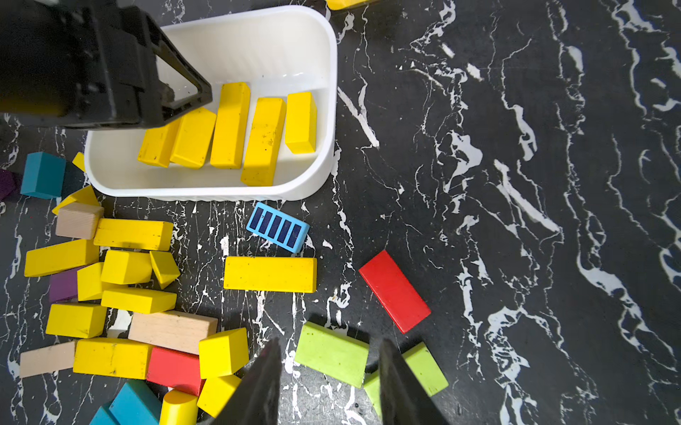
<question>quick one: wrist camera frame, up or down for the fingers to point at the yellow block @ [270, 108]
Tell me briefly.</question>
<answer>Go up.</answer>
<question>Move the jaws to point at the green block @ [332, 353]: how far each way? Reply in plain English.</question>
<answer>Needs 0mm right and 100mm down to point at the green block @ [332, 353].</answer>
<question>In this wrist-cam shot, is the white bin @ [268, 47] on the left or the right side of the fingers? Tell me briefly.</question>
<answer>left</answer>
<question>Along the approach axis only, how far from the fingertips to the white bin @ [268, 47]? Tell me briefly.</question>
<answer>231mm more.</answer>
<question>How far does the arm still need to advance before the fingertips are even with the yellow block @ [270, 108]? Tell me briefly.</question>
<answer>The yellow block @ [270, 108] is 213mm ahead.</answer>
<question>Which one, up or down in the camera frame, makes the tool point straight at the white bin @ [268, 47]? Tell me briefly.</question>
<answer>Up, toward the white bin @ [268, 47].</answer>
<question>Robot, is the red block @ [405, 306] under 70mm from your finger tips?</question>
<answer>No</answer>
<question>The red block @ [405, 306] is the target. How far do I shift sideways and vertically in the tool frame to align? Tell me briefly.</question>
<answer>It's 61mm right and 64mm down in the gripper's frame.</answer>
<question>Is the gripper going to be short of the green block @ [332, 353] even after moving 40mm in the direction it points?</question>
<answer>Yes</answer>
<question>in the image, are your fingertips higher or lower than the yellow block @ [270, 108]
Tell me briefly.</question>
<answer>In the image, the fingertips appear lower than the yellow block @ [270, 108].</answer>
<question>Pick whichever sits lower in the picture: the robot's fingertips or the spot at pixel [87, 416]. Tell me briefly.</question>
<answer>The spot at pixel [87, 416] is lower in the picture.</answer>
